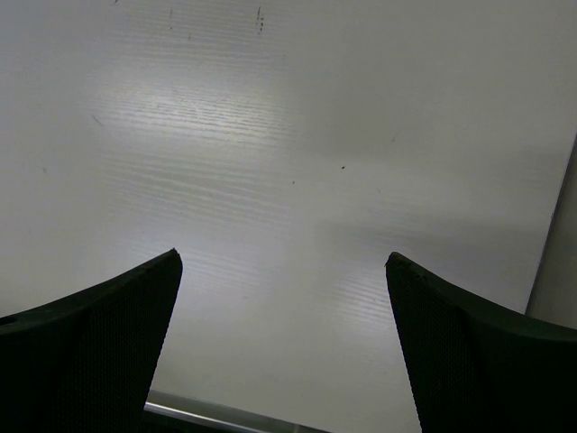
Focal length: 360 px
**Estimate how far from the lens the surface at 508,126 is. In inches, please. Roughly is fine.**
10 inches.

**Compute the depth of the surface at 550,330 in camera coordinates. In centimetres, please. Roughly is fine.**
7 centimetres.

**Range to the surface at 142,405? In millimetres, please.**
114 millimetres.

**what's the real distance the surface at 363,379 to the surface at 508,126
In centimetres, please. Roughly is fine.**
23 centimetres.

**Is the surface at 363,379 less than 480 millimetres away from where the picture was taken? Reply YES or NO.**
YES.

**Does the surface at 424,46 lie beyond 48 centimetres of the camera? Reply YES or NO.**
NO.

